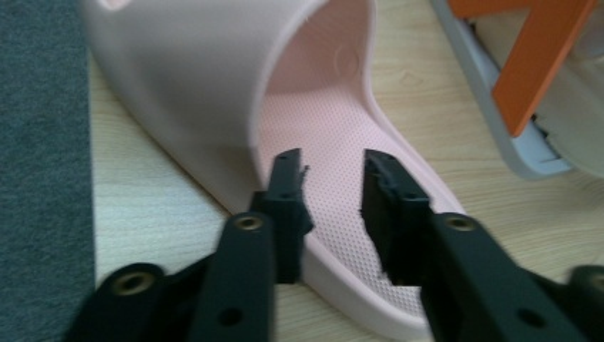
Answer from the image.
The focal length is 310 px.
**Which is closer: point column 493, row 324, point column 376, row 22? Return JSON.**
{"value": "point column 493, row 324"}

**Is it point column 549, row 238 or point column 59, row 281 that's closer to the camera? Return JSON.**
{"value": "point column 549, row 238"}

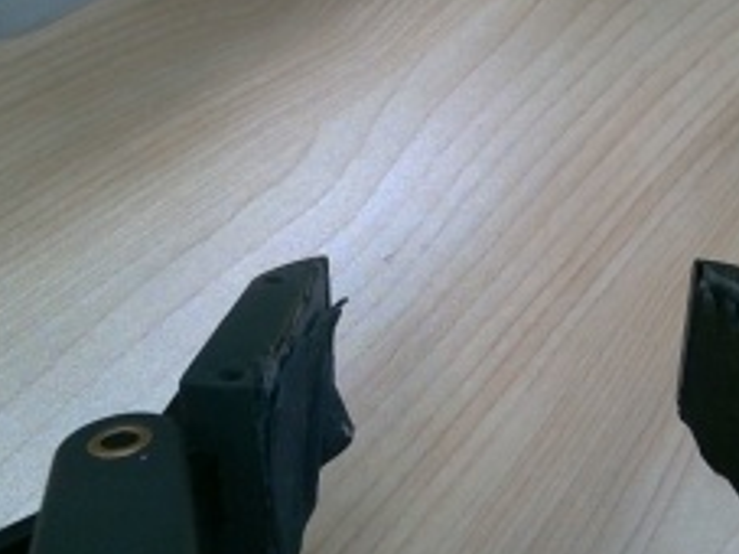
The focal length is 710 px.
**Which is closer: point column 587, row 487, point column 271, row 17? Return JSON.**
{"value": "point column 587, row 487"}

**Is it point column 271, row 177 or point column 4, row 337 that's closer to the camera? Return JSON.**
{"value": "point column 4, row 337"}

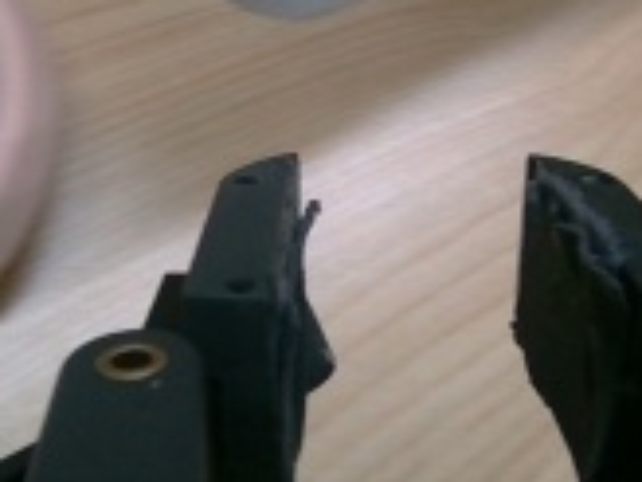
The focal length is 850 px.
**Which is closer: point column 33, row 299, point column 506, row 346? Return JSON.**
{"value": "point column 33, row 299"}

**Is it point column 260, row 13 or point column 193, row 327 that's closer to the camera? Return JSON.**
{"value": "point column 193, row 327"}

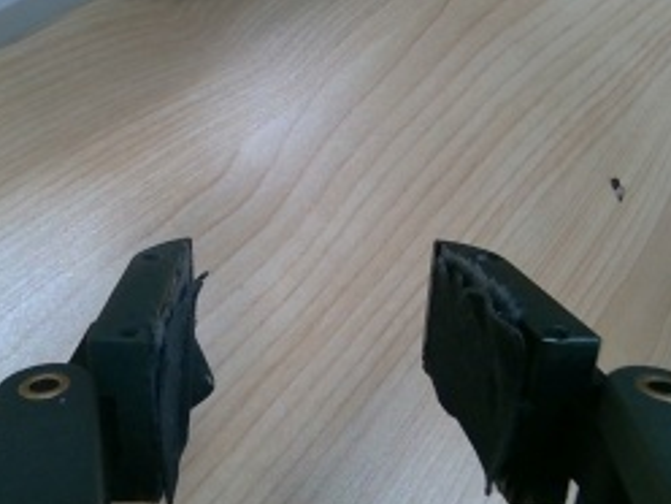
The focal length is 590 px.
**Which is closer: point column 604, row 391, point column 79, row 266? Return JSON.**
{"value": "point column 604, row 391"}

**Is it point column 493, row 266 or point column 206, row 112 that's closer to the camera? Return JSON.**
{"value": "point column 493, row 266"}

